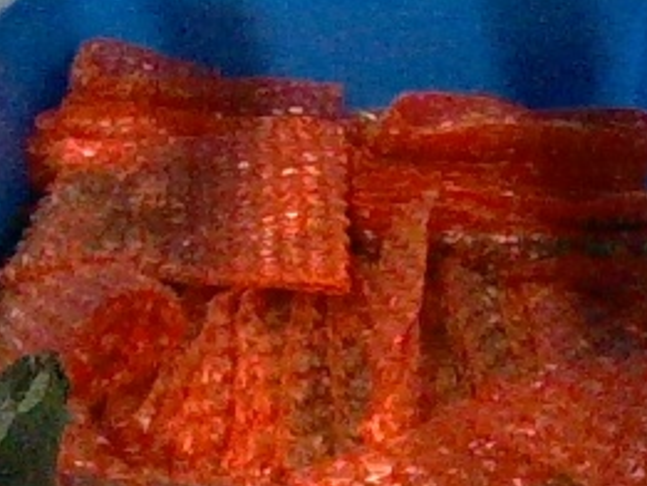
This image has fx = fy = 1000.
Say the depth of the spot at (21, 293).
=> I'd say 39.1 centimetres.
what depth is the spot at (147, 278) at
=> The camera is 35.0 centimetres from the spot at (147, 278).
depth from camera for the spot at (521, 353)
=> Around 37.1 centimetres.
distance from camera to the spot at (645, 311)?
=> Approximately 43.1 centimetres.
